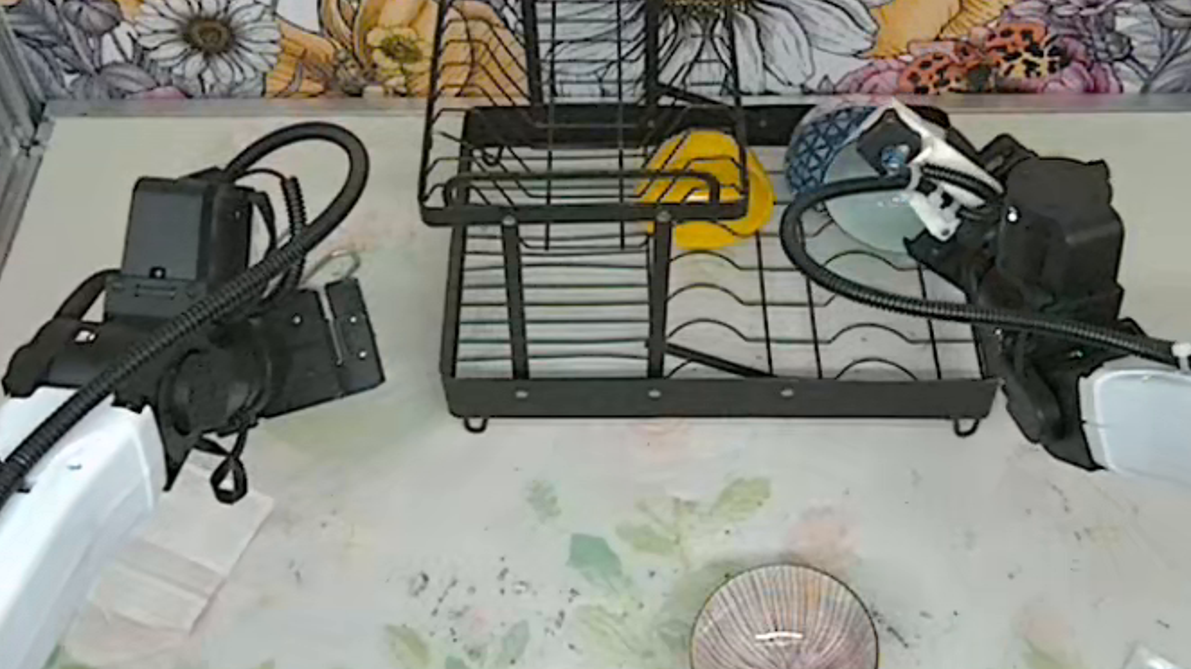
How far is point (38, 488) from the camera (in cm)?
53.0
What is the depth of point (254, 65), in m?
1.250
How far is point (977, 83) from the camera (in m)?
1.284
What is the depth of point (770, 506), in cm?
98.5
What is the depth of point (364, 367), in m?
0.794
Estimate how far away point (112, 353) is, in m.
0.601
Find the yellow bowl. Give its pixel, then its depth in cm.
(707, 173), 82.4 cm
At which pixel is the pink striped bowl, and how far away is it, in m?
(783, 657), 0.876 m
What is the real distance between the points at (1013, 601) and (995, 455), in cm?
11.5
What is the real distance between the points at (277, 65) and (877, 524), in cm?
67.4
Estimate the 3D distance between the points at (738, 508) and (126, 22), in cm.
69.0
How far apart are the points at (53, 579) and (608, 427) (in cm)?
55.2
